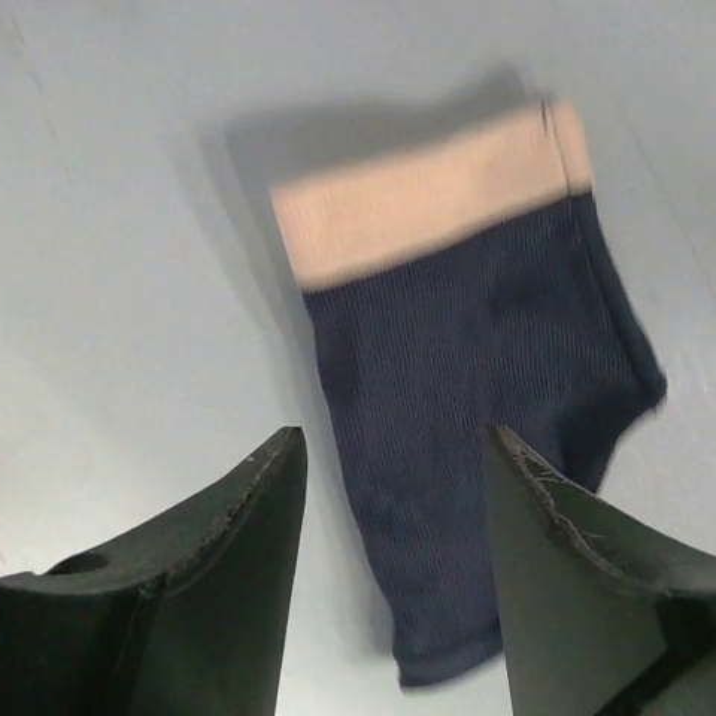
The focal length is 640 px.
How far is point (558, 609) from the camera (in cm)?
7.8
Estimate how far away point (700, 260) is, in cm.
32.2
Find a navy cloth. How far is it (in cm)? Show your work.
Pixel: (488, 336)
Edge pixels: (348, 497), (665, 381)
Size in pixels = sqrt((665 - 348)^2 + (497 - 381)^2) = 338 px
Real size: about 15.8 cm
Depth = focal length * real size / size in pixels = 640 * 15.8 / 338 = 29.9 cm
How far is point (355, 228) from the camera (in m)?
0.240
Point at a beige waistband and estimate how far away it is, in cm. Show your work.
Pixel: (378, 212)
Edge pixels: (421, 148), (451, 244)
Size in pixels = sqrt((451 - 421)^2 + (244 - 148)^2) = 101 px
Real size: about 3.9 cm
Depth = focal length * real size / size in pixels = 640 * 3.9 / 101 = 24.7 cm
